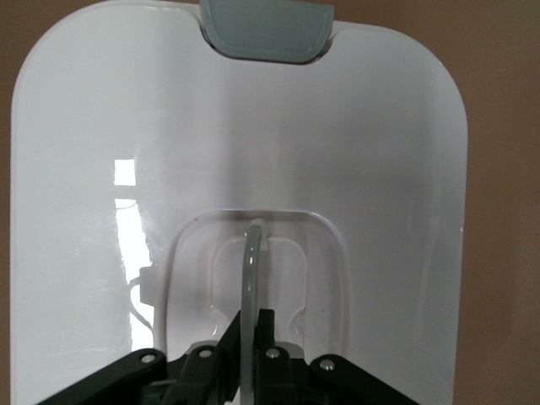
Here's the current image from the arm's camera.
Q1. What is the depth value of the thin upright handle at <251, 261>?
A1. 6.3 inches.

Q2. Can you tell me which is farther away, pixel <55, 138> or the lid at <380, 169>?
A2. The lid at <380, 169>, I'd say.

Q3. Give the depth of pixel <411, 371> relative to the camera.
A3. 7.8 inches.

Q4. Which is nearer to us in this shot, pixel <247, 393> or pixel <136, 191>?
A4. Pixel <247, 393> is nearer the lens.

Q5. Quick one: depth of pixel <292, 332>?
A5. It's about 7.7 inches away.

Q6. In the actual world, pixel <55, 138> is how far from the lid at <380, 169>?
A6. 6.9 inches or so.

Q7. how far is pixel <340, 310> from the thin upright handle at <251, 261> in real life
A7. Just about 2.9 inches.

